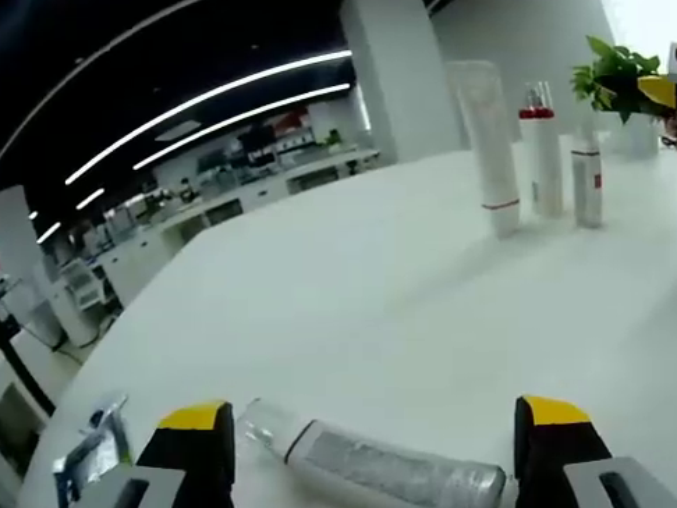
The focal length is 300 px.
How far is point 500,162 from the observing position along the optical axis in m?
0.251

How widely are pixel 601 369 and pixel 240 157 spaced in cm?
551.4

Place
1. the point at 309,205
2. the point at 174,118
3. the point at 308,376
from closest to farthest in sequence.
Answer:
the point at 308,376
the point at 309,205
the point at 174,118

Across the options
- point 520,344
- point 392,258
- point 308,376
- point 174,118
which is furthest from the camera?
point 174,118

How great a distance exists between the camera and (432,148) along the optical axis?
106.34 inches

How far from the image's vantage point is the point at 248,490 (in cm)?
10.9

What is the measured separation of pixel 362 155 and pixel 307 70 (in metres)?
2.917

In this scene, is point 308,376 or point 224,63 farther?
point 224,63

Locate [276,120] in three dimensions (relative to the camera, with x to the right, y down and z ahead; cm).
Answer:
(-114.9, -238.7, 485.6)

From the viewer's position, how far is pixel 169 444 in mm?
68

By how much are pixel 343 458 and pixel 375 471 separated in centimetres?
1.4

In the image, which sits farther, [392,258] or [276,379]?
[392,258]

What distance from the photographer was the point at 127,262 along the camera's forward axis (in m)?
2.247

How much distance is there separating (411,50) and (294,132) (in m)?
3.052

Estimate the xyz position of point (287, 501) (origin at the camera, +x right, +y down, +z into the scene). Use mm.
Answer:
(-28, 114, 101)

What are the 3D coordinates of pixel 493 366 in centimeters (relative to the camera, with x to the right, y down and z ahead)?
(8.6, 6.3, 14.0)

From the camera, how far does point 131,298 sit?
2371 mm

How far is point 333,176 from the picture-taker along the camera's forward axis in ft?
10.945

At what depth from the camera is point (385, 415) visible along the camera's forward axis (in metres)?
0.137

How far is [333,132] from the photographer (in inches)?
199.11

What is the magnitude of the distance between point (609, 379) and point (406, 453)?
116mm

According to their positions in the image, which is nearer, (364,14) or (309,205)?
(309,205)

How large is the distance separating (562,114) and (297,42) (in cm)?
350.6
